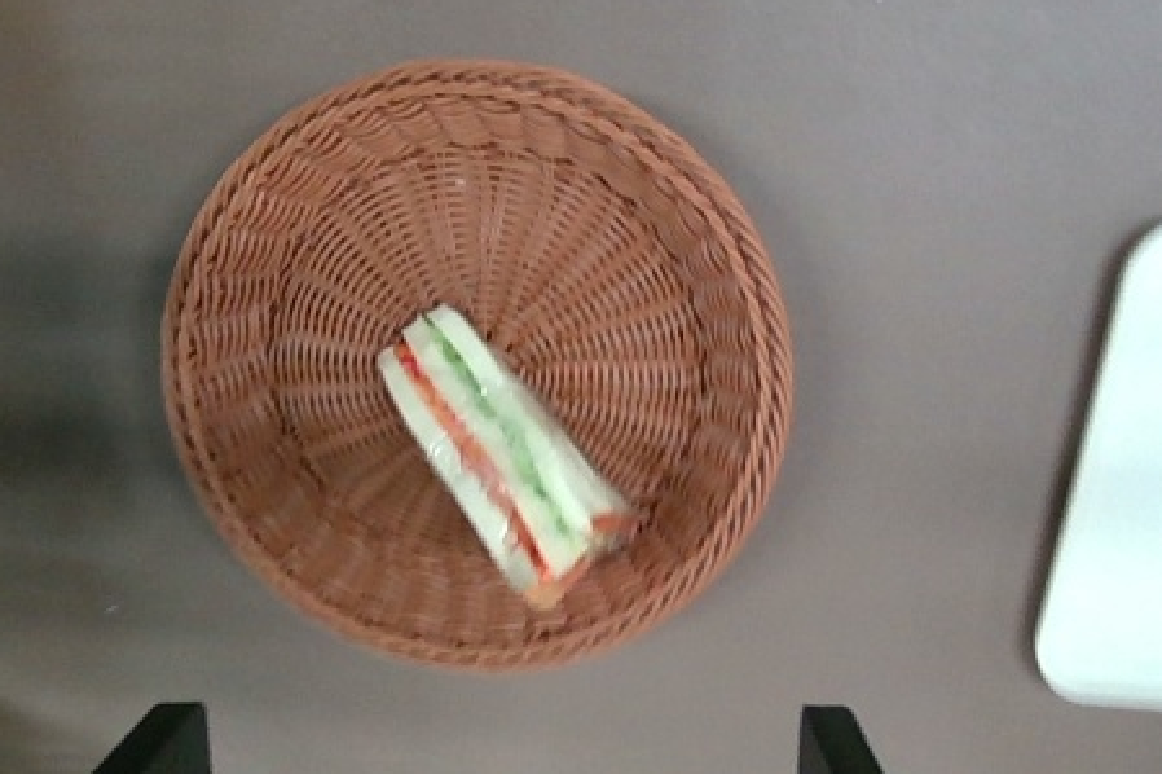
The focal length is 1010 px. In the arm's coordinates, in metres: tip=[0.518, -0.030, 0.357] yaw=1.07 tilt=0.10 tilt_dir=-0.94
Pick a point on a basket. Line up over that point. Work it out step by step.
Basket: at (513, 195)
Going straight down, the gripper lands at: (585, 329)
Offset right in the image ≈ -0.035 m
Offset up in the image ≈ 0.065 m
Image right, in the arm's axes = (cos(yaw), sin(yaw)) = (cos(1.07), sin(1.07)) = (0.480, 0.877)
Image up, in the arm's axes = (-sin(yaw), cos(yaw)) = (-0.877, 0.480)
Move = offset right * image right + offset up * image up = -0.035 * (0.480, 0.877) + 0.065 * (-0.877, 0.480) = (-0.074, 0.001) m
Goal = tip + move = (0.518, -0.030) + (-0.074, 0.001) = (0.444, -0.029) m
Distance to move = sqrt((-0.074)^2 + 0.001^2) = 0.074 m
Lined up before the move (within 0.02 m)? 0.074 >= 0.02, so no
